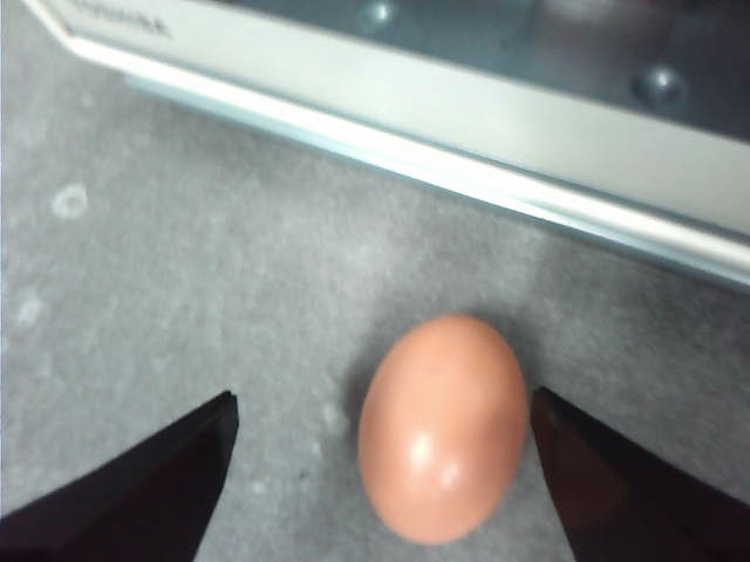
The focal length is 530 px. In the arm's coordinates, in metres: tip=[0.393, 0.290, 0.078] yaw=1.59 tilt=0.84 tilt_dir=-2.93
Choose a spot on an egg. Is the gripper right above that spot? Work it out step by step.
Egg: pixel (444, 424)
Where the gripper would land: (398, 417)
Error right in the picture ≈ 0.012 m
Error up in the picture ≈ -0.001 m
Picture right, in the arm's axes = (cos(yaw), sin(yaw)) = (cos(1.59), sin(1.59)) = (-0.019, 1.000)
Picture up, in the arm's axes = (-sin(yaw), cos(yaw)) = (-1.000, -0.019)
Move = error right · picture right + error up · picture up = 0.012 · (-0.019, 1.000) + (-0.001) · (-1.000, -0.019) = (0.001, 0.012) m
Target = tip + move = (0.393, 0.290) + (0.001, 0.012) = (0.394, 0.302) m
Distance to move = √(0.001² + 0.012²) = 0.012 m
Lined up (within 0.02 m)? 0.012 < 0.02, so yes
